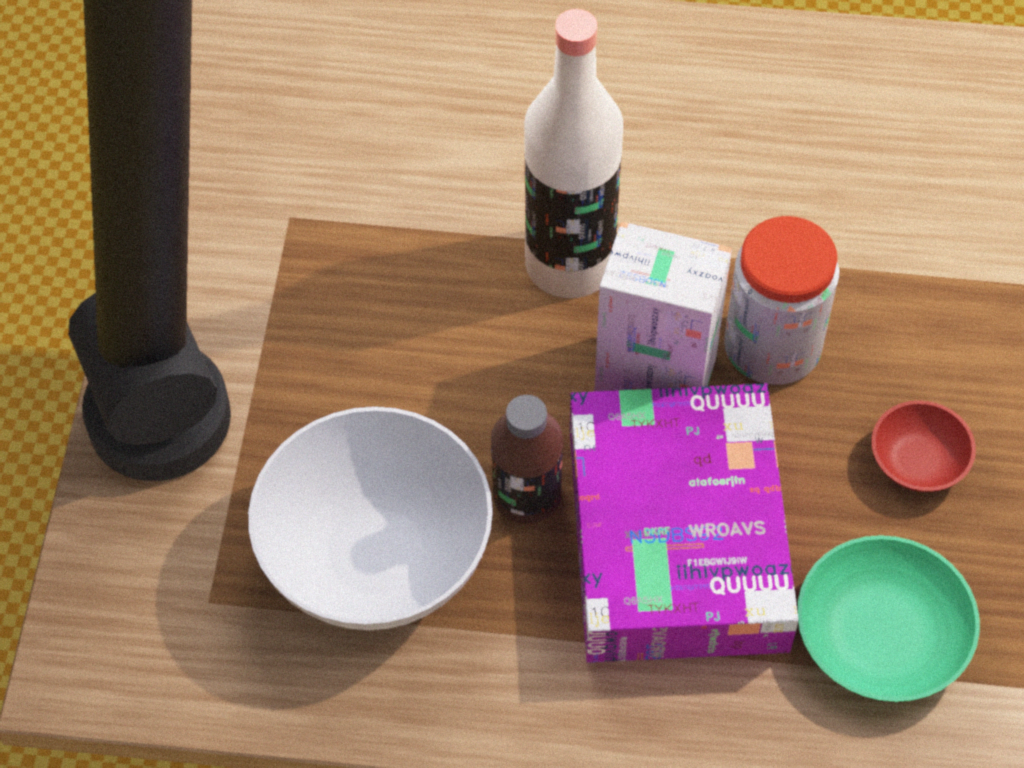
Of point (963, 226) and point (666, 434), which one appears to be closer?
point (666, 434)

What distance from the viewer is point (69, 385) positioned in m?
2.527

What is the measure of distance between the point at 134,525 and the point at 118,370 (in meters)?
0.144

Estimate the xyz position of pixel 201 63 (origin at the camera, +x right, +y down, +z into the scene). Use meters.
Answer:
(-0.280, -0.289, 1.880)

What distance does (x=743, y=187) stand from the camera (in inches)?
71.02

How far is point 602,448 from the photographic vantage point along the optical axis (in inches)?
63.19

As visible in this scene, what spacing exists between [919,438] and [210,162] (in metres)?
0.653

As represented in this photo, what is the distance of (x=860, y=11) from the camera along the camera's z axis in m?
2.819

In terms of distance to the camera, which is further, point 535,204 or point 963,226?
point 963,226

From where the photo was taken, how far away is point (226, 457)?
1.671m

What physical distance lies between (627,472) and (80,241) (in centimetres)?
124.4

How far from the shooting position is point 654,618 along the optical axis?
60.28 inches

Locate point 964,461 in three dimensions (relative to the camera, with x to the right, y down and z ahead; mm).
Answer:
(356, 61, 1643)

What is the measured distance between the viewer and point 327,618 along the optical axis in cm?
152.4

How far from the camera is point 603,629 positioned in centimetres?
152.7

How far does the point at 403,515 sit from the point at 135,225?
0.347 meters

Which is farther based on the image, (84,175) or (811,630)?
(84,175)
